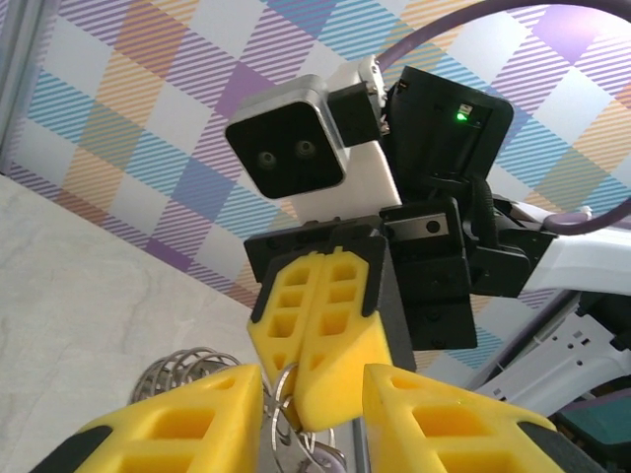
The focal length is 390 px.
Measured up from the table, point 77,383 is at 0 millimeters.
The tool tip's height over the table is 328 millimeters.
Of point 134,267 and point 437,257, point 134,267 is lower.
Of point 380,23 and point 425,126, point 380,23 is higher.
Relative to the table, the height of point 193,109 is 232 millimeters.
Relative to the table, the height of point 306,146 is 362 millimeters.
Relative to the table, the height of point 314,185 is 348 millimeters.
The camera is 387 millimeters above the table.
